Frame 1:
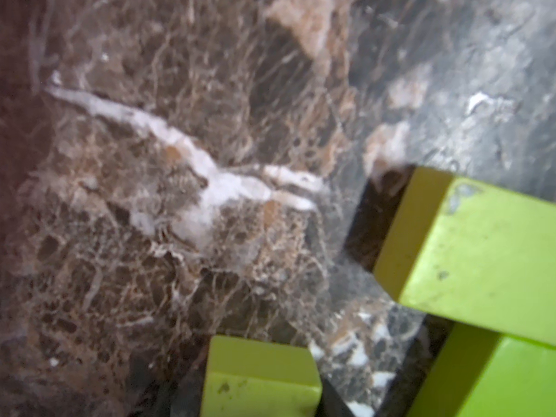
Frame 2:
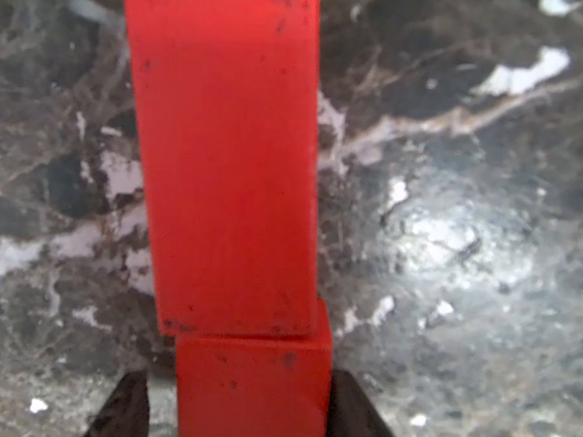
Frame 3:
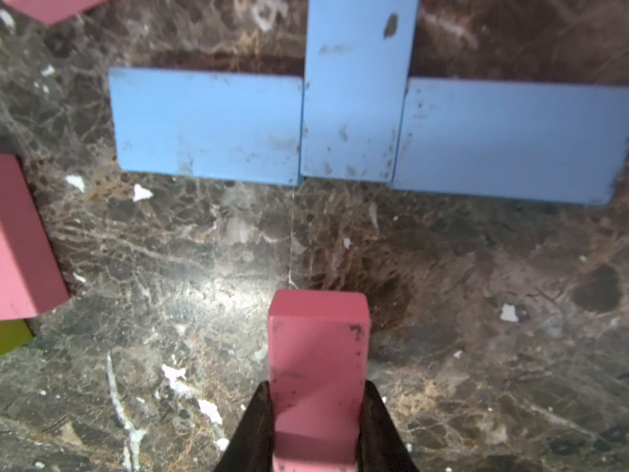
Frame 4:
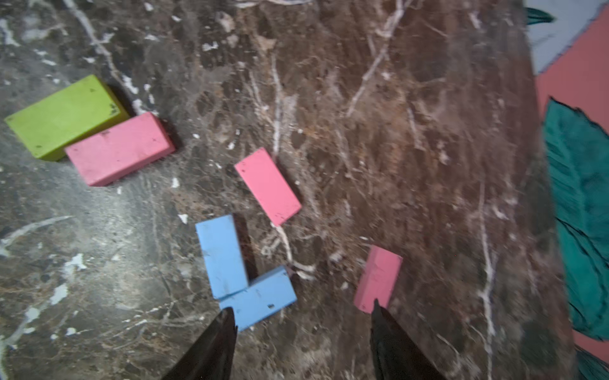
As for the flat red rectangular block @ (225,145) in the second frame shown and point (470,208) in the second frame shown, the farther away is point (470,208) in the second frame shown.
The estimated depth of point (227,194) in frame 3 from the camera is 100mm.
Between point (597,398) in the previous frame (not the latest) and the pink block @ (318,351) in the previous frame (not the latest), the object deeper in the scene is point (597,398) in the previous frame (not the latest).
